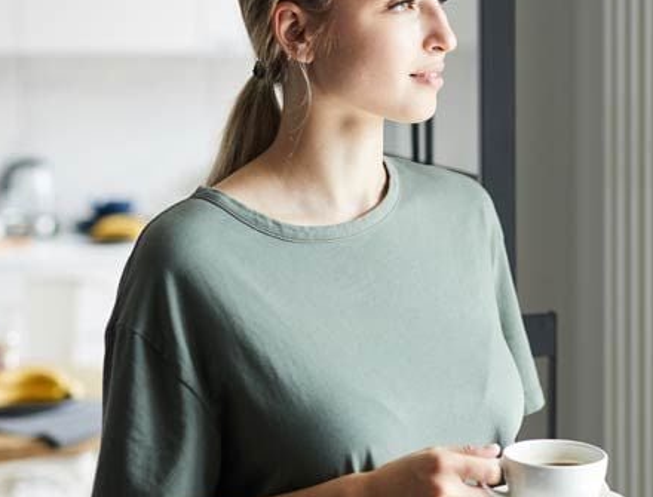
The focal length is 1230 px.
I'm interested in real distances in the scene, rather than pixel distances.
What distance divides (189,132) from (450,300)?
370cm

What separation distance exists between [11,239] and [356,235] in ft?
11.3

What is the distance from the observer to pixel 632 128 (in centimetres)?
195

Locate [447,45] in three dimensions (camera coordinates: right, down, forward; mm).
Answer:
(117, -196, 1183)

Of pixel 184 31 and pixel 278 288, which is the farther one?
pixel 184 31

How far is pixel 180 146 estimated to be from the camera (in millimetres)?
4887

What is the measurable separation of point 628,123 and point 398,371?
946 millimetres

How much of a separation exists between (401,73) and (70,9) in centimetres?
344

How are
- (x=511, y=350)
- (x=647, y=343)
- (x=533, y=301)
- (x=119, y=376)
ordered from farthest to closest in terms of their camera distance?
(x=533, y=301), (x=647, y=343), (x=511, y=350), (x=119, y=376)

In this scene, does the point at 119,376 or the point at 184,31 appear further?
the point at 184,31

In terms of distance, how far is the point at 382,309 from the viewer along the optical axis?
1223 mm

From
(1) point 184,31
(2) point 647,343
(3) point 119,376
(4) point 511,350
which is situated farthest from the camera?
(1) point 184,31

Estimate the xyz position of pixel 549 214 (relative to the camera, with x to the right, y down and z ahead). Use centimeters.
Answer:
(42, -6, 228)

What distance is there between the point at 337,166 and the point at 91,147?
3.72 m

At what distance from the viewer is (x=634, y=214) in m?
1.96

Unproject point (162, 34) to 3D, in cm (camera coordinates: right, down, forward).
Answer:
(-59, -77, 444)

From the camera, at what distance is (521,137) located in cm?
227

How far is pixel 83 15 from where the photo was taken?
4.42m

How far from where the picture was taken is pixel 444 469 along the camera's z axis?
1063 millimetres

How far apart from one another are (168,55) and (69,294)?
144 cm

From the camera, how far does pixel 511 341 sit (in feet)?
4.66

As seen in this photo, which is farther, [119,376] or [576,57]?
[576,57]

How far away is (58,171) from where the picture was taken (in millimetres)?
4837
